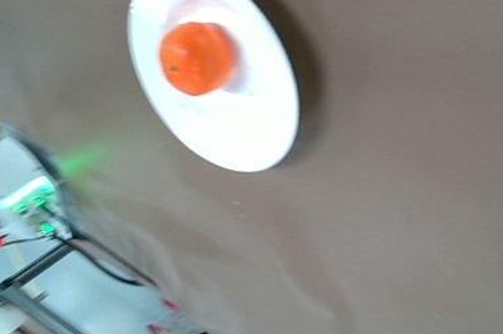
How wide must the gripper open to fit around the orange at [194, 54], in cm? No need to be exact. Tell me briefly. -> Edge to edge, the orange at [194, 54] spans 7 cm.
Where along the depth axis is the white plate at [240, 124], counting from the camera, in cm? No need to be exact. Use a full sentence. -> The white plate at [240, 124] has a depth from the camera of 57 cm.
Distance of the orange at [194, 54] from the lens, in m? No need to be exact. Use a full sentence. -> Relative to the camera, the orange at [194, 54] sits at a depth of 0.49 m.
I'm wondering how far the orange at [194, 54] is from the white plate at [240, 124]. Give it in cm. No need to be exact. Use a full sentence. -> Measured in 3D, the distance from the white plate at [240, 124] to the orange at [194, 54] is 10 cm.
